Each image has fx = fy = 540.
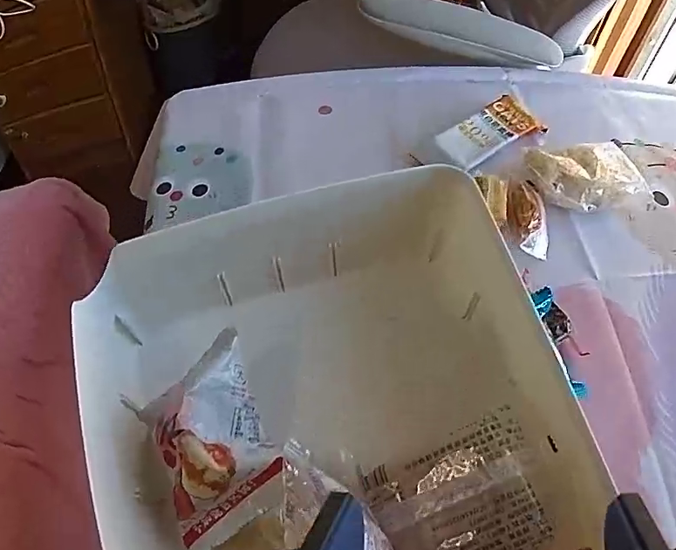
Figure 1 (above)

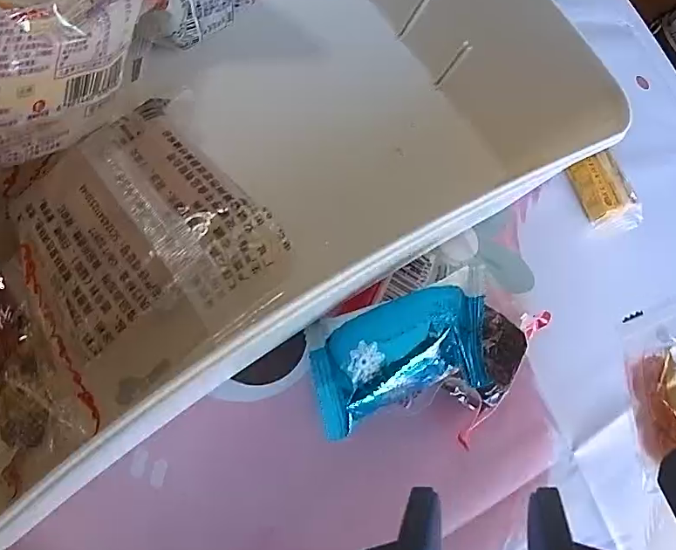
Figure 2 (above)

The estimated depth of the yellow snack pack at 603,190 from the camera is 266 mm.
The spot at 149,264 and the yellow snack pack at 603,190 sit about 230 mm from each other.
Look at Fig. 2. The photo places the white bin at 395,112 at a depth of 264 mm.
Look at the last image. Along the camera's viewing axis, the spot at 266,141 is 243 mm out.
